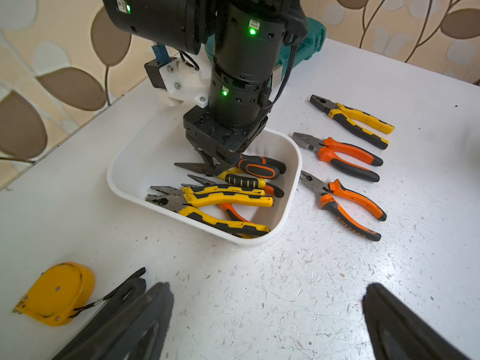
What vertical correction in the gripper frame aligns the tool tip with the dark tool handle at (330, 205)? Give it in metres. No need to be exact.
down 0.08

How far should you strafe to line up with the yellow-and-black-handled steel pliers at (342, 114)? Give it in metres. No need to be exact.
right 0.14

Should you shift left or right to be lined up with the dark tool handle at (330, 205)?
right

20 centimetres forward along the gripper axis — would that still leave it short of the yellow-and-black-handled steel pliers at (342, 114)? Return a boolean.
True

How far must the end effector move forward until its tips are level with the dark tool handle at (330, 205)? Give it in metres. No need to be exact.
0.19

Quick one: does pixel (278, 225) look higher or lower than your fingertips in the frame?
Higher

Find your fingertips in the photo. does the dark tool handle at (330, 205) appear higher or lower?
Higher

